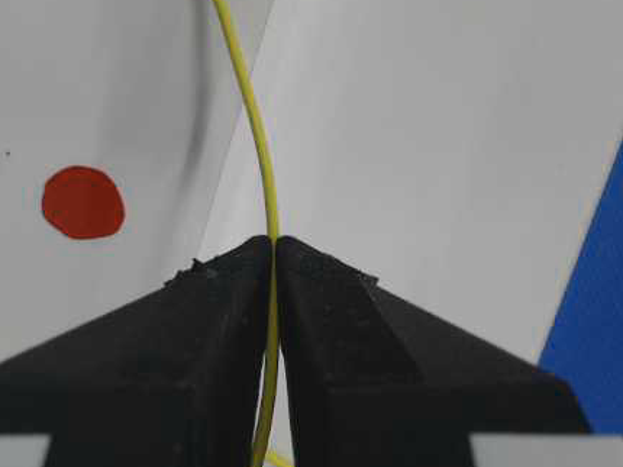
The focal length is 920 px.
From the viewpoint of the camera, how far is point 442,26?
0.678ft

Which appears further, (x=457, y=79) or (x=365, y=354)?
(x=457, y=79)

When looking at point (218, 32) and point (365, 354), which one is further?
point (218, 32)

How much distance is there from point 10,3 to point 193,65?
0.037 meters

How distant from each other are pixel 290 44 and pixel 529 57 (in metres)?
0.055

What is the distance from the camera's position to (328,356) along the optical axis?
0.092m

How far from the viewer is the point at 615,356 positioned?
0.237m

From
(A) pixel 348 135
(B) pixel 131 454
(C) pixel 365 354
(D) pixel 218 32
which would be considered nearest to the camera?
(B) pixel 131 454

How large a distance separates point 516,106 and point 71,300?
0.356 feet

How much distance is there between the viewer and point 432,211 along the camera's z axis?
21.7 centimetres

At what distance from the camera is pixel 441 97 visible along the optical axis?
0.211m

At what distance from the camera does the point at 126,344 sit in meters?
0.090

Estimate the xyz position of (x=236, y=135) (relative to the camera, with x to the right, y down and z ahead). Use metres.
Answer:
(-0.017, -0.022, 0.204)

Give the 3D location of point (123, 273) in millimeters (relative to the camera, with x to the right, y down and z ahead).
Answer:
(-39, 8, 188)

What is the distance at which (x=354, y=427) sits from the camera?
7.3cm

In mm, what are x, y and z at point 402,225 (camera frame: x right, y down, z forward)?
(21, -2, 217)

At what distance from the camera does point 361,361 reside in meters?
0.089

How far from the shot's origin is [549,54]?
21.2cm

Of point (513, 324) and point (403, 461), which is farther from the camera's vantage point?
point (513, 324)

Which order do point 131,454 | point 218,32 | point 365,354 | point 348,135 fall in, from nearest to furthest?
point 131,454
point 365,354
point 218,32
point 348,135

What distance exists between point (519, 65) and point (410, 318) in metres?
0.121

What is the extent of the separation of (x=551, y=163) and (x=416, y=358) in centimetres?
14.0

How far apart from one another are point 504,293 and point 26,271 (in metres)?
0.112
